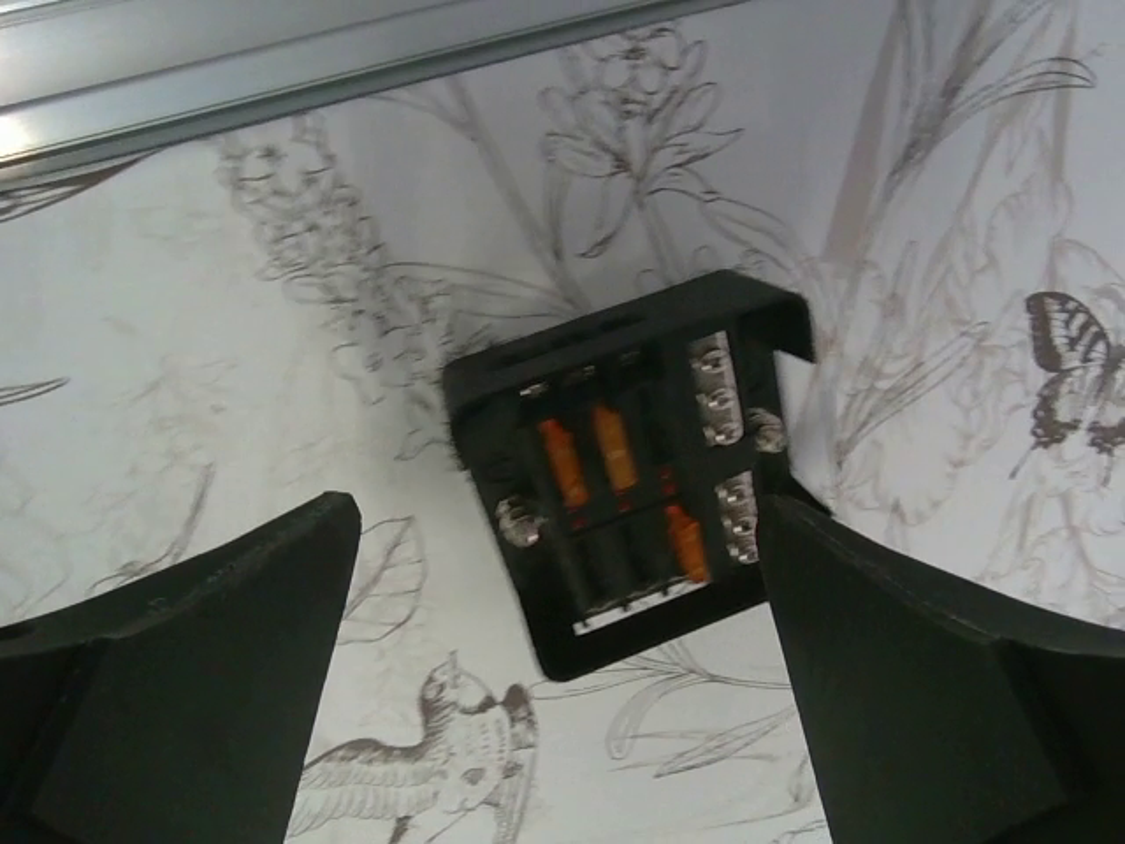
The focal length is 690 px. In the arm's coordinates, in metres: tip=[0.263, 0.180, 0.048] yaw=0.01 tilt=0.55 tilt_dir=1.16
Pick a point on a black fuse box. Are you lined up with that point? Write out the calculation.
Black fuse box: at (619, 435)
Going straight down, the gripper lands at: (520, 475)
Error right in the picture: about 0.023 m
Error up in the picture: about 0.010 m
Picture right, in the arm's axes = (cos(yaw), sin(yaw)) = (cos(0.01), sin(0.01)) = (1.000, 0.010)
Picture up, in the arm's axes = (-sin(yaw), cos(yaw)) = (-0.010, 1.000)
Move = error right * picture right + error up * picture up = 0.023 * (1.000, 0.010) + 0.010 * (-0.010, 1.000) = (0.023, 0.010) m
Target = tip + move = (0.263, 0.180) + (0.023, 0.010) = (0.286, 0.190) m
Length of the move = sqrt(0.023^2 + 0.010^2) = 0.025 m
Lined up (within 0.02 m)? 0.025 >= 0.02, so no
